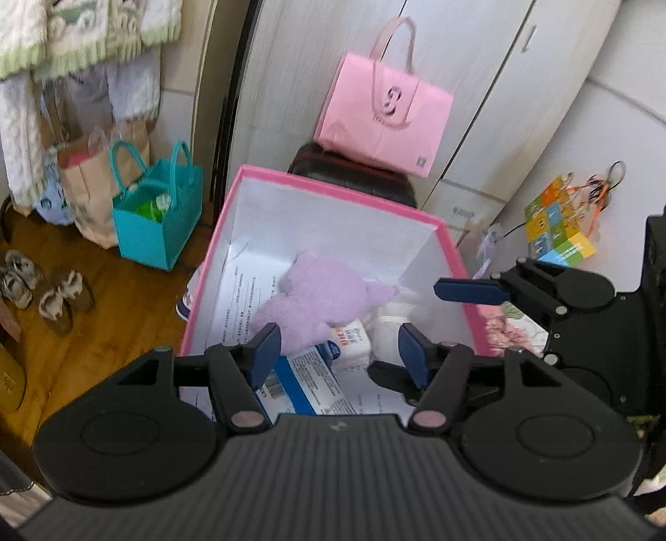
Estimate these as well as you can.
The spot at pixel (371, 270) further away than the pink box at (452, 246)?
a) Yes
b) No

a)

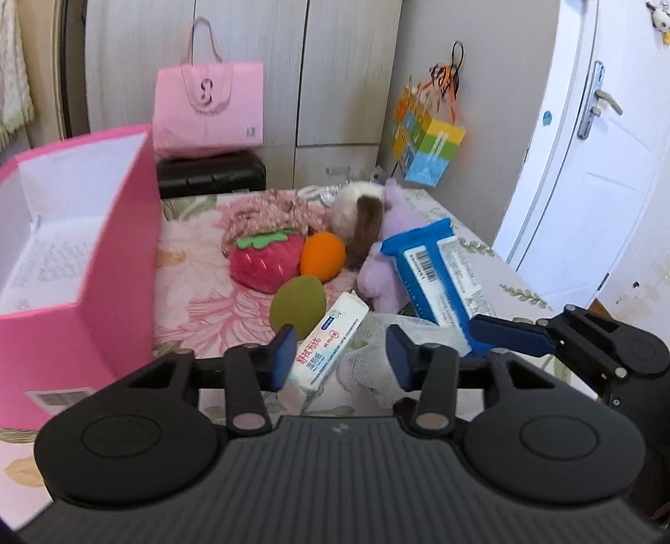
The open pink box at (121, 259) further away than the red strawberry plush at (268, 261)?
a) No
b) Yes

a)

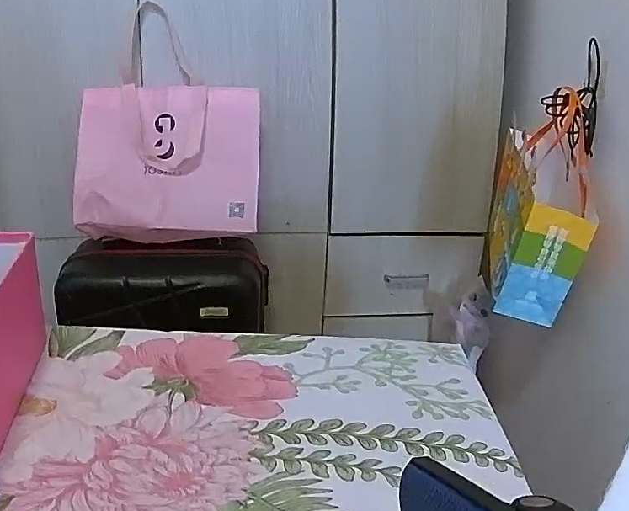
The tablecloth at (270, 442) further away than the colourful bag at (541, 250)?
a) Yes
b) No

b)

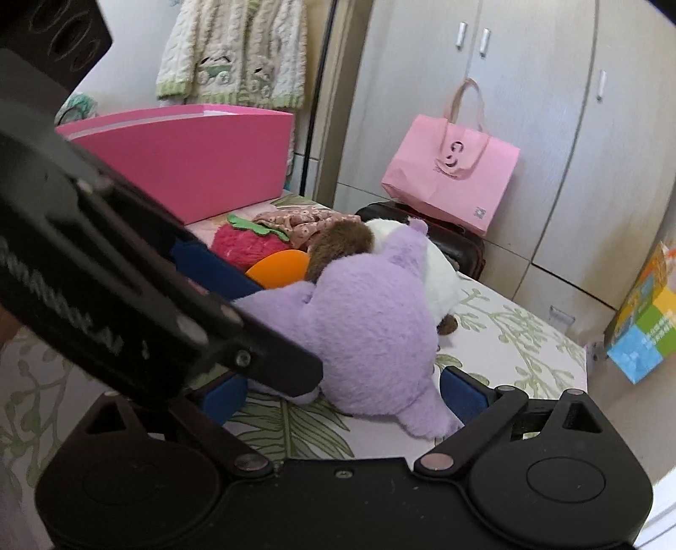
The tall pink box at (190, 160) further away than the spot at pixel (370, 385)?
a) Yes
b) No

a)

